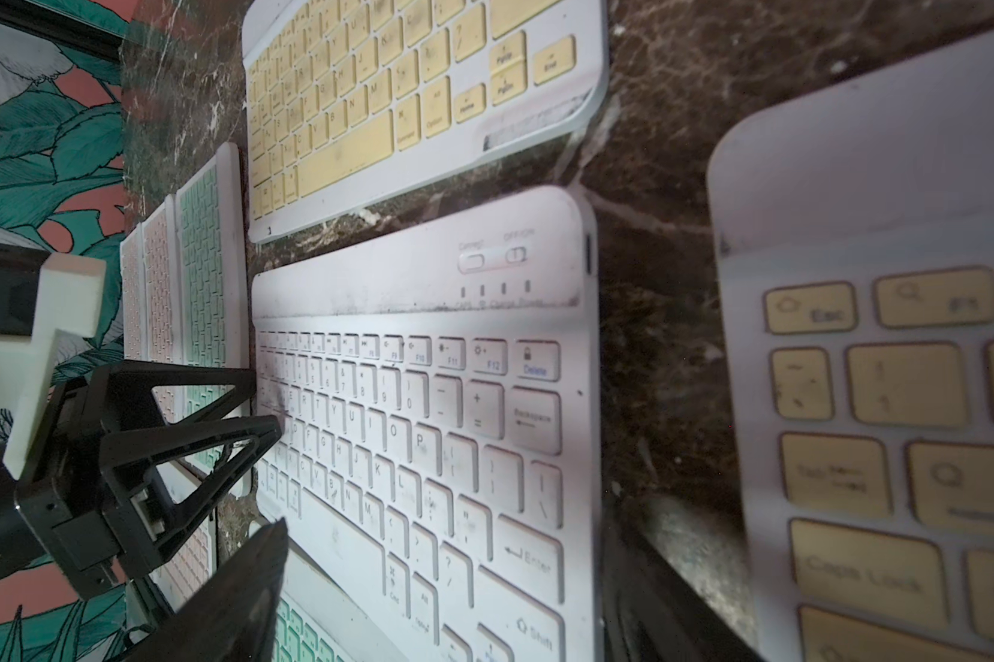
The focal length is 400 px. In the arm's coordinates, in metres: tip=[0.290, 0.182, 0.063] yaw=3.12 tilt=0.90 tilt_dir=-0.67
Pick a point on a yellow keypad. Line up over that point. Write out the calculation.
Yellow keypad: at (858, 568)
Going straight down, the gripper lands at: (515, 503)
Error right in the picture ≈ 0.069 m
Error up in the picture ≈ 0.001 m
Picture right, in the arm's axes = (cos(yaw), sin(yaw)) = (cos(3.12), sin(3.12)) = (-1.000, 0.022)
Picture up, in the arm's axes = (-sin(yaw), cos(yaw)) = (-0.022, -1.000)
Move = error right × picture right + error up × picture up = 0.069 × (-1.000, 0.022) + 0.001 × (-0.022, -1.000) = (-0.069, 0.001) m
New position = tip + move = (0.290, 0.182) + (-0.069, 0.001) = (0.221, 0.183) m
Distance to move = √((-0.069)² + 0.001²) = 0.069 m
Lined up before moving (within 0.02 m)? 0.069 ≥ 0.02, so no
